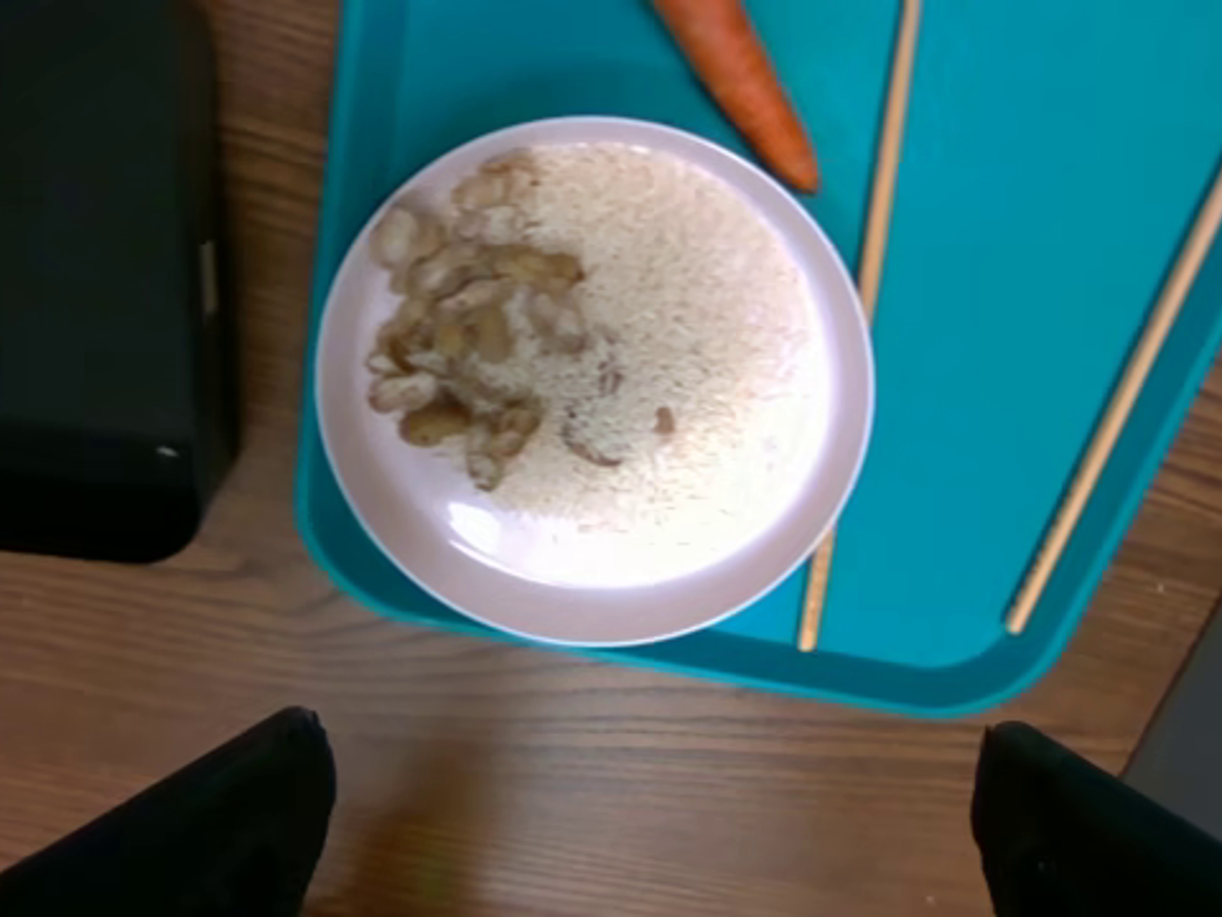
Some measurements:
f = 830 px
<question>Gust hitting the teal tray at pixel (1088, 92) on its outward-facing side: would it move right or left in the photo?</question>
<answer>left</answer>
<question>Would turning the camera left swing it toward or away from the teal tray at pixel (1088, 92)?</question>
<answer>away from</answer>
